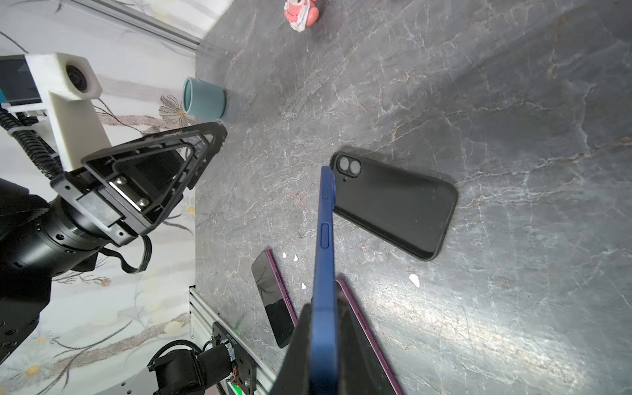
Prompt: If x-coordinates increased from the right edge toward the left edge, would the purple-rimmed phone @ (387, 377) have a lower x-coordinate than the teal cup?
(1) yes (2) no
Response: 1

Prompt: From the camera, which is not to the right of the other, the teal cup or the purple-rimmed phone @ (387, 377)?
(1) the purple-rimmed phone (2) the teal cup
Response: 2

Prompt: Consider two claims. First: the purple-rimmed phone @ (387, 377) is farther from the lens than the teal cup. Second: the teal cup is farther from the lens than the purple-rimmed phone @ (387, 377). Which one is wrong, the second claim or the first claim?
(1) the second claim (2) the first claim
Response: 2

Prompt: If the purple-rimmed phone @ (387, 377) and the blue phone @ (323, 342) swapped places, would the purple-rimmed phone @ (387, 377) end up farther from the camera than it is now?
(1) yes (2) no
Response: 2

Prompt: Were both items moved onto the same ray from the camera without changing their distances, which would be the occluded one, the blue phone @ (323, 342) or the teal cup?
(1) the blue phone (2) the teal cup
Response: 2

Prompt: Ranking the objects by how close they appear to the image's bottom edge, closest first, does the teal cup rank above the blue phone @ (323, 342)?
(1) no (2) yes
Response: 1

